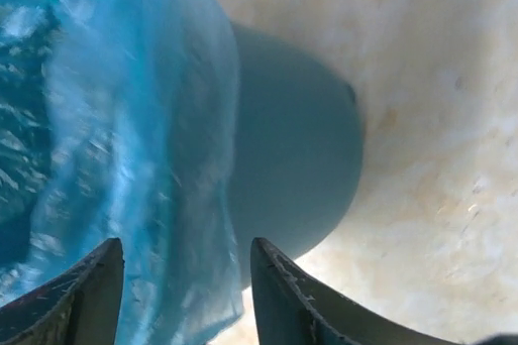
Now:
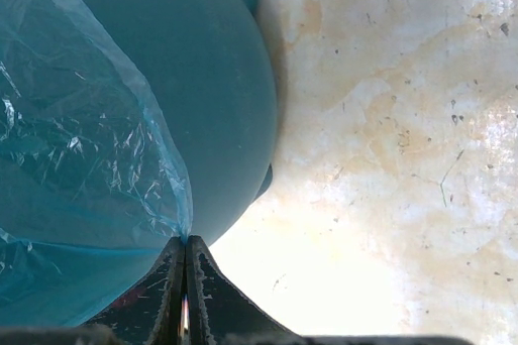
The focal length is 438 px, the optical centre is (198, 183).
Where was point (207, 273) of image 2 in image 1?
on the gripper
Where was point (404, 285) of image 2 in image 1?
[429, 304]
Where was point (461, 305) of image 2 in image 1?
[469, 317]
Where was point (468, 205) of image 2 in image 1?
[479, 246]
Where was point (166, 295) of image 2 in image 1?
on the gripper
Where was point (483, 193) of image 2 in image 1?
[489, 238]
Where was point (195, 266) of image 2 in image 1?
on the gripper
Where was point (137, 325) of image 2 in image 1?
on the gripper
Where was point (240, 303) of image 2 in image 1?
on the gripper
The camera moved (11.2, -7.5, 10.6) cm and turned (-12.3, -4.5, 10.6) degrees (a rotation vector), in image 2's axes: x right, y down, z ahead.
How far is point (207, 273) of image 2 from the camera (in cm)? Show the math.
Match in image 1: it moves with the camera, so can't triangulate
Depth by eye ≈ 10.7 cm
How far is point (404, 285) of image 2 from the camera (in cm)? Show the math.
Match in image 1: (429, 304)
Lens distortion: small
With the camera's turn undone = (429, 304) rotated by (12.3, 4.5, -10.6) degrees = (479, 163)
Shift in y = 163 − 285 = -122 px
Pixels from centre = 163 − 183 = -20 px
Depth = (focal length × move down − pixels from centre × move ahead) ÷ shift = (438 × (-7.5) − (-20) × 10.6) ÷ (-122) = (-3285 − (-212)) ÷ (-122) = -3073 ÷ (-122) = 25.2 cm
